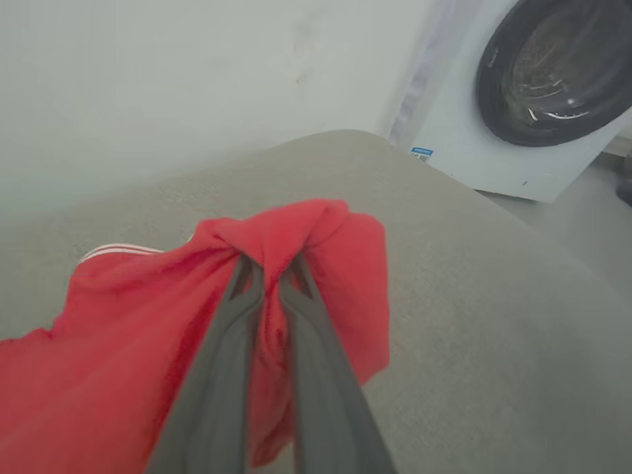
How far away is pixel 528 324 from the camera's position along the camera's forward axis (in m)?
0.338

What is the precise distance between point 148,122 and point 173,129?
4.7cm

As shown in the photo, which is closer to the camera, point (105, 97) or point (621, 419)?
point (621, 419)

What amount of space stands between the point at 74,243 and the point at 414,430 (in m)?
0.306

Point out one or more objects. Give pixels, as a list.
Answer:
- garment (126, 349)

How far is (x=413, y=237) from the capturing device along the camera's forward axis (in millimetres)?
380

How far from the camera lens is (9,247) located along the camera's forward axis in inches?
9.44

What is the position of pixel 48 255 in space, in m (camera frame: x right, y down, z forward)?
(-0.222, 0.016, 0.243)

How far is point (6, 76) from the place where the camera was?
0.320m

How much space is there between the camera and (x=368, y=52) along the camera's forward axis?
2.611ft

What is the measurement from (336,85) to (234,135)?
30.8 centimetres

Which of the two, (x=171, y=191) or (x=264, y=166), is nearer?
(x=171, y=191)

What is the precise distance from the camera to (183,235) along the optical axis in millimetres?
291

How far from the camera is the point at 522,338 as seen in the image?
1.061 feet

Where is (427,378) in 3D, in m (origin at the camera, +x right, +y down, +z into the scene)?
(0.086, 0.109, 0.261)

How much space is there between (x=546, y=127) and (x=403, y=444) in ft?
3.255

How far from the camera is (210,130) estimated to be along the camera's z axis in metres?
0.587
